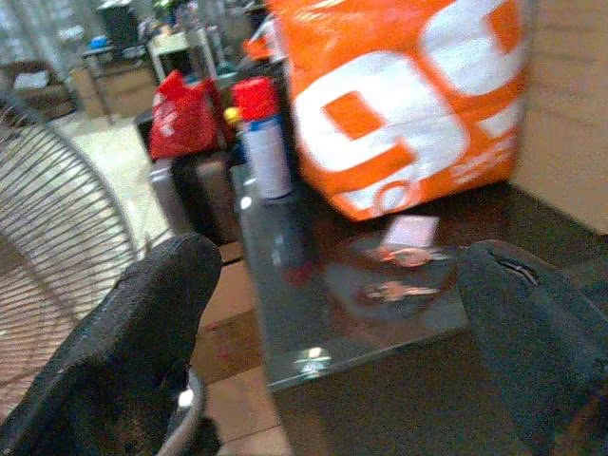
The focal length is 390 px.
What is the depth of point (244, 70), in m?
0.650
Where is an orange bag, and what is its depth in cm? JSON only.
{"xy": [408, 85], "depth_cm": 45.0}
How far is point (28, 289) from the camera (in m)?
0.390
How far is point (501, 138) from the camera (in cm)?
50.6
